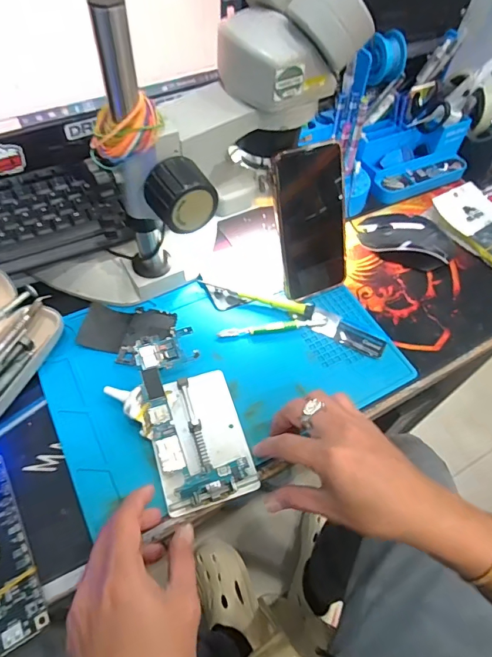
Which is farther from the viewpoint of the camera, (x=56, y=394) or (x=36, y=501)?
(x=56, y=394)

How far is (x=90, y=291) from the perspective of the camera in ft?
1.53

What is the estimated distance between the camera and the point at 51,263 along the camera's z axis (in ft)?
1.47

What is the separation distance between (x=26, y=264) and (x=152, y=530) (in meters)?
0.29

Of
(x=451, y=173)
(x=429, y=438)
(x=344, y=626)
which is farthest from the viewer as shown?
(x=429, y=438)

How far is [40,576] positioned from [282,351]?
0.28 meters

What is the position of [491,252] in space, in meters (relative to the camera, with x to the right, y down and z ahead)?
(0.303, -0.094, 0.530)

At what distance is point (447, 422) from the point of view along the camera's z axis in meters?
1.16

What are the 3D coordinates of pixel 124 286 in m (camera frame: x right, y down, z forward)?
(-0.131, -0.045, 0.463)

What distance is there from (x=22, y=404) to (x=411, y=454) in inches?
20.34

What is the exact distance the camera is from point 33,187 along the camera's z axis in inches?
18.78

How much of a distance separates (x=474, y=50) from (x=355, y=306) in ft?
1.56

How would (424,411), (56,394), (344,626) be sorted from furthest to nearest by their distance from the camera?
(424,411)
(344,626)
(56,394)

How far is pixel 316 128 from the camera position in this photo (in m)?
0.56

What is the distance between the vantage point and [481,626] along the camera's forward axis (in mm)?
451

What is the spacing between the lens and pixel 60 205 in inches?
18.48

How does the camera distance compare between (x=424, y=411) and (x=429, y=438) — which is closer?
(x=424, y=411)

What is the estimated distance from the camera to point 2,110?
0.39 m

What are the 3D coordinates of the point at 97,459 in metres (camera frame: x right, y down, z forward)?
(-0.131, 0.115, 0.378)

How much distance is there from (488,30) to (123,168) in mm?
599

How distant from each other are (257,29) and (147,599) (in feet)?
1.36

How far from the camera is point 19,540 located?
0.33m

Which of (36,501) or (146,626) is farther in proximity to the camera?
(36,501)
